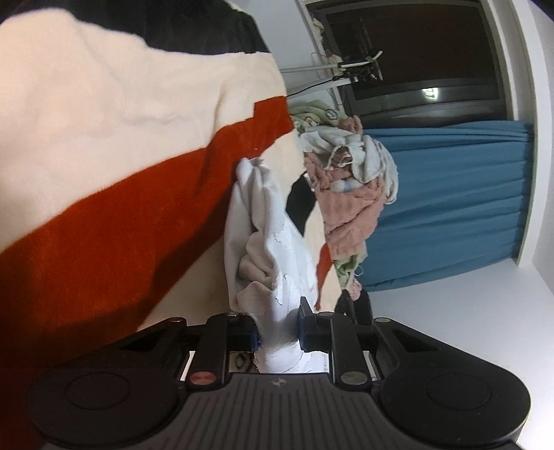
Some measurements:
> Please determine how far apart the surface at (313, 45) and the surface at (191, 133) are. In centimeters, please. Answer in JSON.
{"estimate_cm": 152.5}
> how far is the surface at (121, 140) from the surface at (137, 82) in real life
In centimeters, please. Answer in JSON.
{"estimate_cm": 4.5}
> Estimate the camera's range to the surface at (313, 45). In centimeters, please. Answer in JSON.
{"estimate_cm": 120.8}
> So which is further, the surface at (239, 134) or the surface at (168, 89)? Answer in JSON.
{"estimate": "surface at (239, 134)"}
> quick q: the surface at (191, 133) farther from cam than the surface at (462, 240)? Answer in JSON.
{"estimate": false}
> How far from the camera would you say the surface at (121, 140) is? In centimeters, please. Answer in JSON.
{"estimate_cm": 11.3}
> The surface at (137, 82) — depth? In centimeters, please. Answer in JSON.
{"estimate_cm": 12.0}
